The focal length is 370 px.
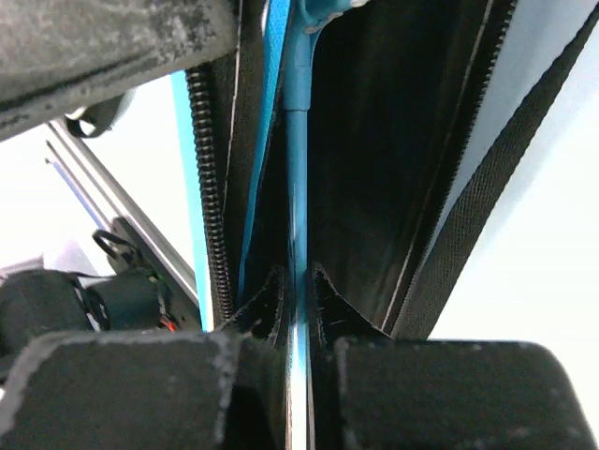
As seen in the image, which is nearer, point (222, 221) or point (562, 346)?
point (222, 221)

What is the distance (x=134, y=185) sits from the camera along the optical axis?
0.392m

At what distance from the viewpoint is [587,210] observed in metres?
0.155

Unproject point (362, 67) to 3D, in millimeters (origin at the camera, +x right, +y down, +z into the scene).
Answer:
(26, -64, 150)

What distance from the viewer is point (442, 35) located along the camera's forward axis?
0.137 metres

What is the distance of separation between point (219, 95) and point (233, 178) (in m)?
0.024

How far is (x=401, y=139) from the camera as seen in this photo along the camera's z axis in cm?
16.0

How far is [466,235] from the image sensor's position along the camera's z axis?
7.20 inches

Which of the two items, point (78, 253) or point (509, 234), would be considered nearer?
point (509, 234)

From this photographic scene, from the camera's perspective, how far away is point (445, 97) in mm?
148

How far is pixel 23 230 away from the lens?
1.892 ft

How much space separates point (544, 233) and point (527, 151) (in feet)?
0.129

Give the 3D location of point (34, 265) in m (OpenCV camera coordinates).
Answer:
(-0.460, 0.078, 0.627)

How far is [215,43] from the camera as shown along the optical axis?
65mm

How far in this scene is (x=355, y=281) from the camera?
185 millimetres

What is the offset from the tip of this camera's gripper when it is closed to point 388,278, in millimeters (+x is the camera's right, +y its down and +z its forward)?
(47, 12, 35)

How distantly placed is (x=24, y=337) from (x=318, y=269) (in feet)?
0.861

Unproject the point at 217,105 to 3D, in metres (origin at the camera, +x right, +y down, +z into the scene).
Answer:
(-0.020, -0.029, 0.090)

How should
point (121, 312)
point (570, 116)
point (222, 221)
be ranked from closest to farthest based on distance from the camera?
point (222, 221)
point (570, 116)
point (121, 312)

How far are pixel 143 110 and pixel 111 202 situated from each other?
0.137m

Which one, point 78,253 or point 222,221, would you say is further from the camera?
point 78,253

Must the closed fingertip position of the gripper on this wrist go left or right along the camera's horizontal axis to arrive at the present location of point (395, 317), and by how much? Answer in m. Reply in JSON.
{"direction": "right", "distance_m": 0.052}

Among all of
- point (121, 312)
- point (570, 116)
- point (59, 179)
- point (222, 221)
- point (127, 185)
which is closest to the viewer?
point (222, 221)

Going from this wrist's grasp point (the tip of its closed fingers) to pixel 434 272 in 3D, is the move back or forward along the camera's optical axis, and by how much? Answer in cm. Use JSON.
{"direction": "forward", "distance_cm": 3.7}

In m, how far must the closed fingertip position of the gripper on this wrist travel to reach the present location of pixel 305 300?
0.051

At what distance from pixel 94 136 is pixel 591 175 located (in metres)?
0.437

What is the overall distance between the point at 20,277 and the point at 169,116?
182 millimetres
